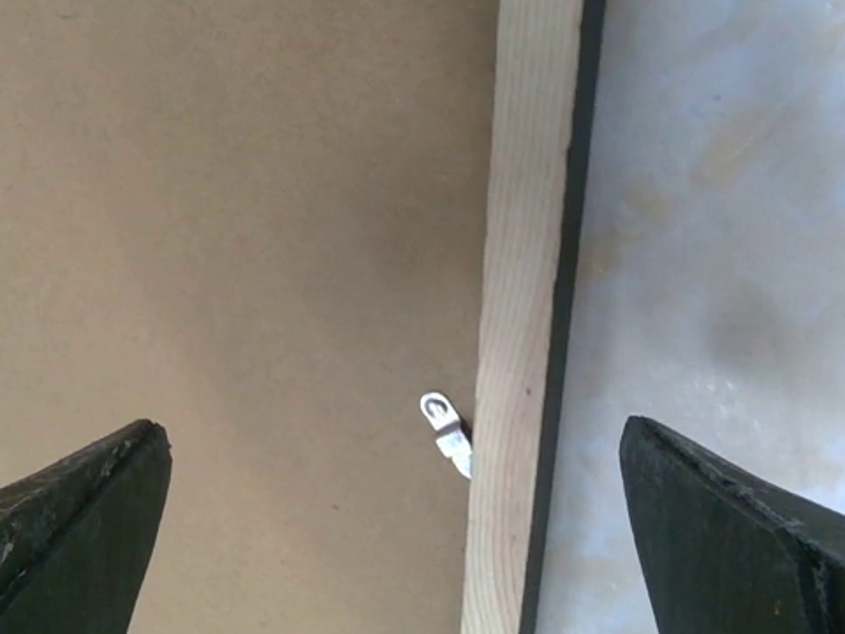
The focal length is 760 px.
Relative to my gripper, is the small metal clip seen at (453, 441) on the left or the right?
right

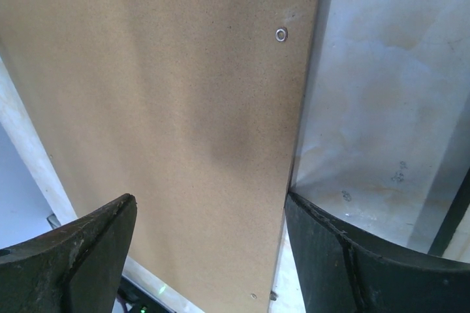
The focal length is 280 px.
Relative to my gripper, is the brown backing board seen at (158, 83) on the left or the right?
left

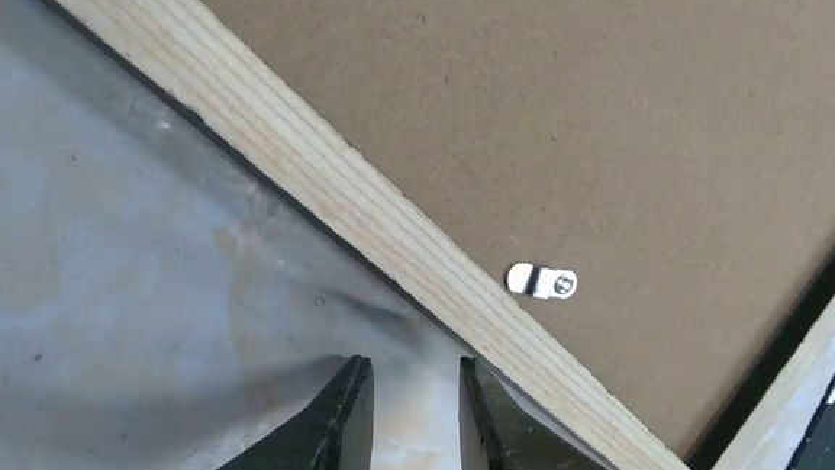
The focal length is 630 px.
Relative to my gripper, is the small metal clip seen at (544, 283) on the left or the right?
right

